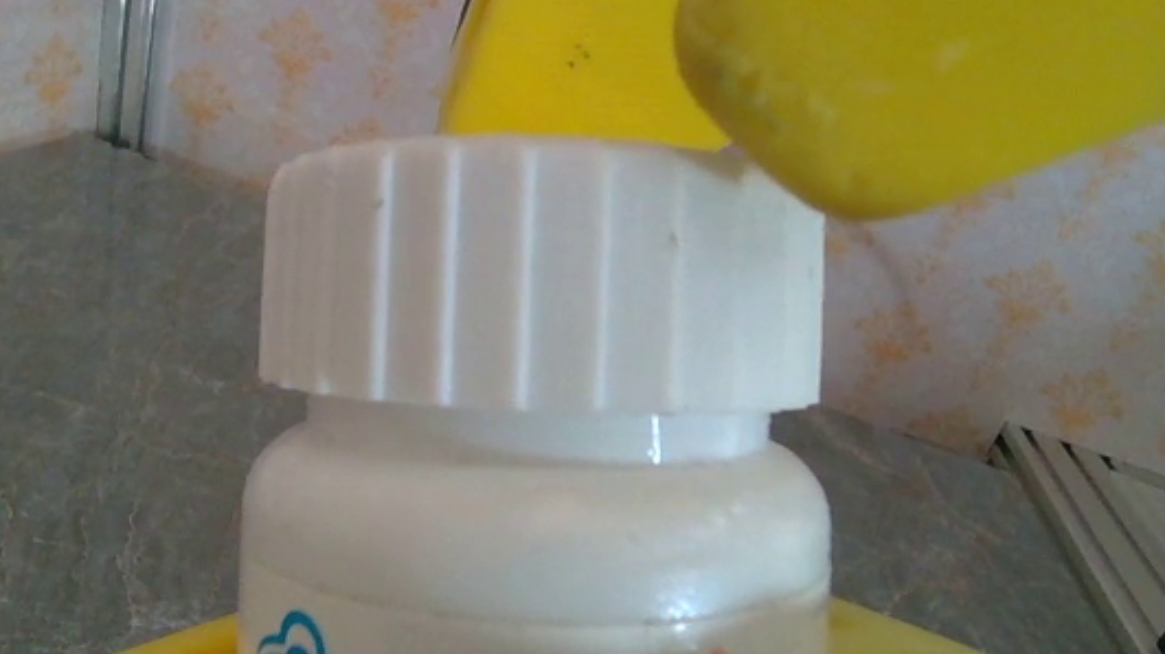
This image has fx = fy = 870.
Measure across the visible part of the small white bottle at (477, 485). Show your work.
Physical size: about 3.7 cm
Edge pixels: (249, 485), (817, 485)
Apparent size = 817 - 249 = 568 px
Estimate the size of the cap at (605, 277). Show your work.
Physical size: about 3.7 cm
Edge pixels: (266, 263), (821, 287)
Apparent size = sqrt((821 - 266)^2 + (287 - 263)^2) = 556 px
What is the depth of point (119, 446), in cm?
35.6
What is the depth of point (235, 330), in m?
0.458
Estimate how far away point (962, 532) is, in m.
0.487
